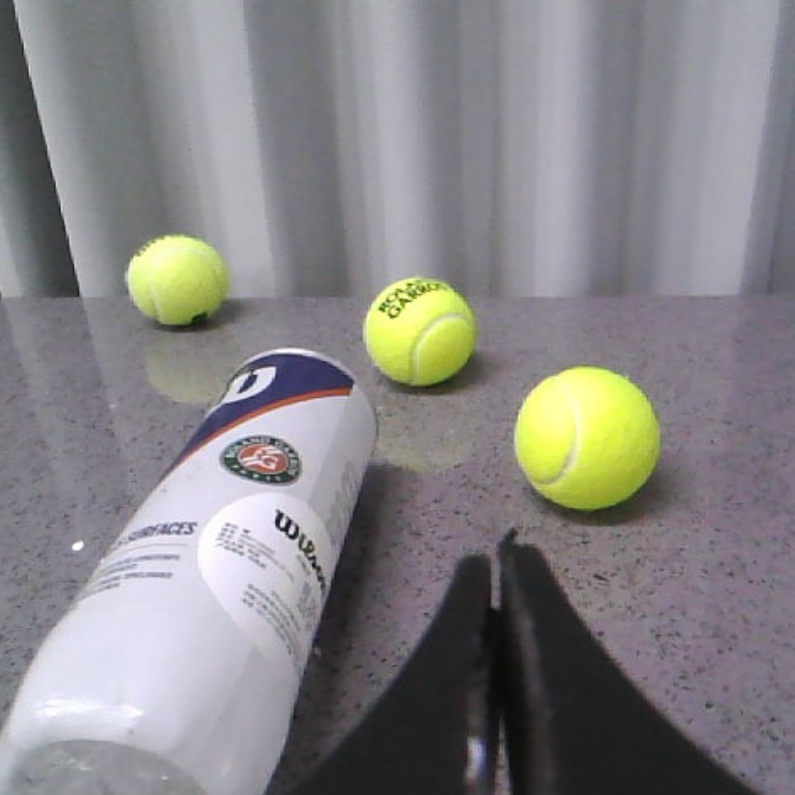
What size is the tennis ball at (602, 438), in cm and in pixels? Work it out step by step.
Real size ≈ 6.3 cm
Edge pixels: (515, 438), (659, 438)
Size in pixels = 659 - 515 = 144 px
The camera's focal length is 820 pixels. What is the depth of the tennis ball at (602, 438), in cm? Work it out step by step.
Depth = focal length * real size / size in pixels = 820 * 6.3 / 144 = 35.9 cm
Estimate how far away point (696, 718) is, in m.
0.27
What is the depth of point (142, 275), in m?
0.57
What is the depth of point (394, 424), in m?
0.46
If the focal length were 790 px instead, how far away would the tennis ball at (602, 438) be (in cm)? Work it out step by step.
Depth = focal length * real size / size in pixels = 790 * 6.3 / 144 = 34.6 cm
